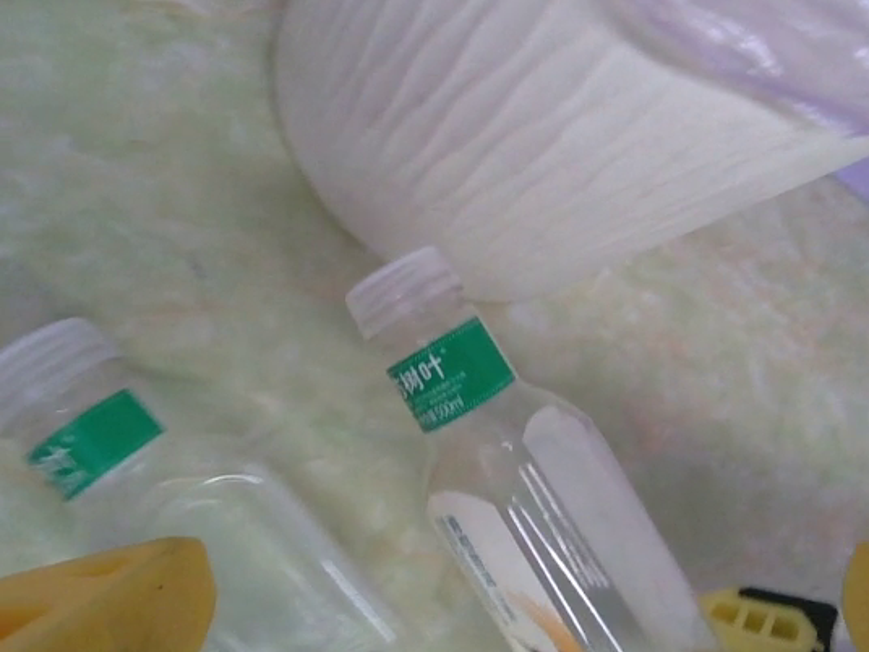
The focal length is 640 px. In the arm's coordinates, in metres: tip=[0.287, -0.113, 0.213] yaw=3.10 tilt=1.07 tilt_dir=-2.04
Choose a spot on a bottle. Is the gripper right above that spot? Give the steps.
Bottle: pixel (303, 641)
Spot straight below the gripper: (210, 573)
Offset right in the image ≈ 0.039 m
Offset up in the image ≈ -0.024 m
Image right, in the arm's axes = (cos(yaw), sin(yaw)) = (cos(3.10), sin(3.10)) = (-0.999, 0.042)
Image up, in the arm's axes = (-sin(yaw), cos(yaw)) = (-0.042, -0.999)
Move = offset right × image right + offset up × image up = 0.039 × (-0.999, 0.042) + (-0.024) × (-0.042, -0.999) = (-0.038, 0.026) m
New position = tip + move = (0.287, -0.113) + (-0.038, 0.026) = (0.249, -0.087) m
Length of the move = √((-0.038)² + 0.026²) = 0.046 m
Lined up (within 0.02 m)? 0.046 ≥ 0.02, so no
